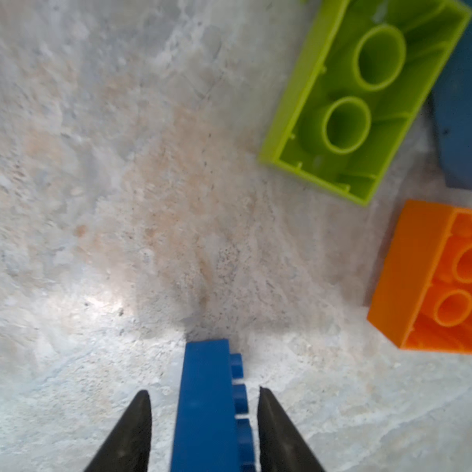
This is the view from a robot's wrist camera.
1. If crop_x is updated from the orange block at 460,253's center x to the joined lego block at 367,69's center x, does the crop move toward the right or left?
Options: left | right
left
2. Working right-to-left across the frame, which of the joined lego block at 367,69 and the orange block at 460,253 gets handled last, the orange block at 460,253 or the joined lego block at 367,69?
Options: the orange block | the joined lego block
the joined lego block
